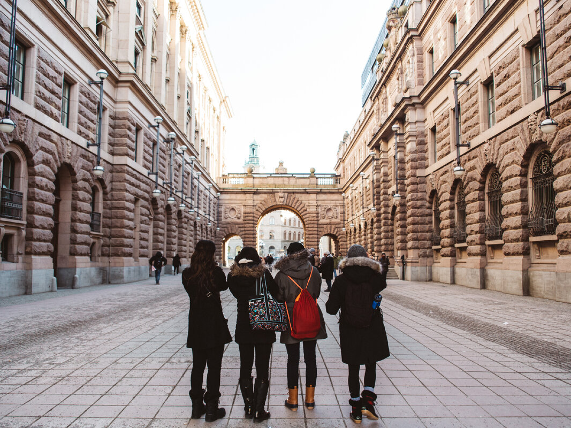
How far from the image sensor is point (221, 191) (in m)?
47.9

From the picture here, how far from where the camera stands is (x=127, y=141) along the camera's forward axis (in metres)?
20.4

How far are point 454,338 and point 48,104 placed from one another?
14122 millimetres

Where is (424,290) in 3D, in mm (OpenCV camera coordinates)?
(5308, 2909, 16915)

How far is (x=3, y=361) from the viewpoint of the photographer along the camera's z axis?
5934mm

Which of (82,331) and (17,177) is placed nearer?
(82,331)

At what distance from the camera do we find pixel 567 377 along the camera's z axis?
17.1 feet

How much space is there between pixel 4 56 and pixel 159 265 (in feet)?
36.7

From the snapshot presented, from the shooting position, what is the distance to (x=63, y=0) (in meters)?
16.3

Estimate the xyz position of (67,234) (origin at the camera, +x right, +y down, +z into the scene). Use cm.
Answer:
(-814, 77, 1663)

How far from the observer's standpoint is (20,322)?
8.80 metres

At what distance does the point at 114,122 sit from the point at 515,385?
19552 mm

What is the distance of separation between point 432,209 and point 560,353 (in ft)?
54.5

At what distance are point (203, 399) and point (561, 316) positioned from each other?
27.0ft

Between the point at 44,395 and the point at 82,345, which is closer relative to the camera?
the point at 44,395

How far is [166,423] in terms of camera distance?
3.96 meters

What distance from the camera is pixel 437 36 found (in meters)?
21.0

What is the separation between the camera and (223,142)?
57597 mm

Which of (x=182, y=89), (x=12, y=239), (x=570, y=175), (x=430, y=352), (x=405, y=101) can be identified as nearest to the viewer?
(x=430, y=352)

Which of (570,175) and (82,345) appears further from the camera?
(570,175)

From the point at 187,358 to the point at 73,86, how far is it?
46.6ft

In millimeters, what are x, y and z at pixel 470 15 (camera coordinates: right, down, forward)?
(7218, -7752, 17329)

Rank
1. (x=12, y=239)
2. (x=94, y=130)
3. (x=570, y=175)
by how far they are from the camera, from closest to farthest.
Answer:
(x=570, y=175) → (x=12, y=239) → (x=94, y=130)
